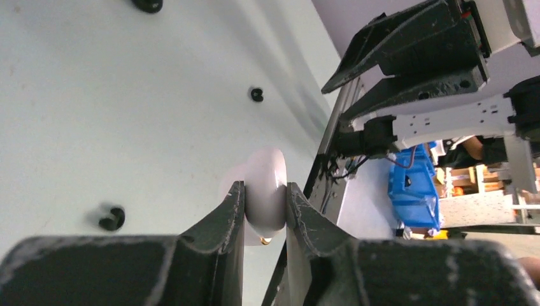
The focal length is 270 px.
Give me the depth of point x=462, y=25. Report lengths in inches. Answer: About 8 inches.
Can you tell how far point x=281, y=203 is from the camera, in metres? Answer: 0.15 metres or so.
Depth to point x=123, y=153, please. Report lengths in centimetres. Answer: Somewhere near 30 centimetres.
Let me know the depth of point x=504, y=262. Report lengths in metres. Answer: I'd estimate 0.03 metres.
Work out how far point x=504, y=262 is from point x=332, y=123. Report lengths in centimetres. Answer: 68 centimetres or so.
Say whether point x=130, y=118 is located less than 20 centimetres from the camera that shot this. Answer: nope
